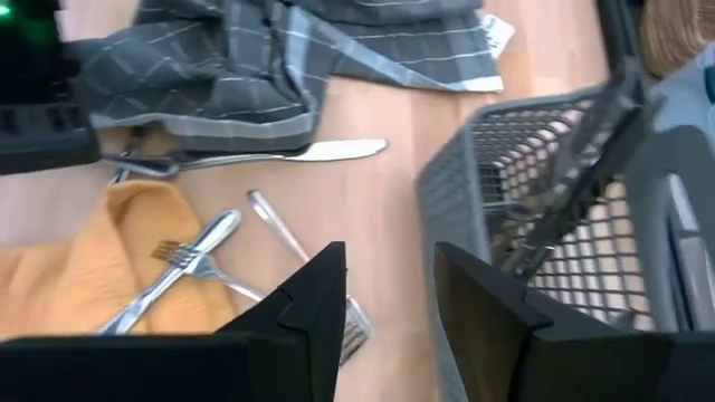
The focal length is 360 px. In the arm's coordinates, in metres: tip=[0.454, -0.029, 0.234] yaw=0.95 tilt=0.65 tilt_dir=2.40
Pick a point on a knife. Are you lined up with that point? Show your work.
Knife: at (302, 153)
Where the gripper would land if lowered straight down: (345, 291)
Error right in the image ~ -0.044 m
Error up in the image ~ 0.129 m
Image right, in the arm's axes = (cos(yaw), sin(yaw)) = (cos(0.95), sin(0.95)) = (0.582, 0.813)
Image up, in the arm's axes = (-sin(yaw), cos(yaw)) = (-0.813, 0.582)
Move = error right * image right + error up * image up = -0.044 * (0.582, 0.813) + 0.129 * (-0.813, 0.582) = (-0.130, 0.039) m
Goal = tip + move = (0.454, -0.029) + (-0.130, 0.039) = (0.324, 0.010) m
Distance to move = sqrt((-0.130)**2 + 0.039**2) = 0.136 m
Lined up (within 0.02 m)? 0.136 >= 0.02, so no
